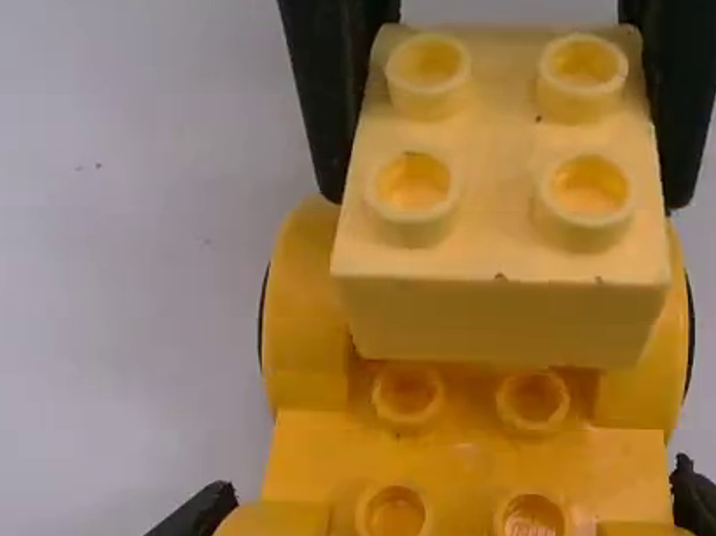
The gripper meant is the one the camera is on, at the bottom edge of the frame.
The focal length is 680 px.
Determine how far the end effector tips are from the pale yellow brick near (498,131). 54 mm.
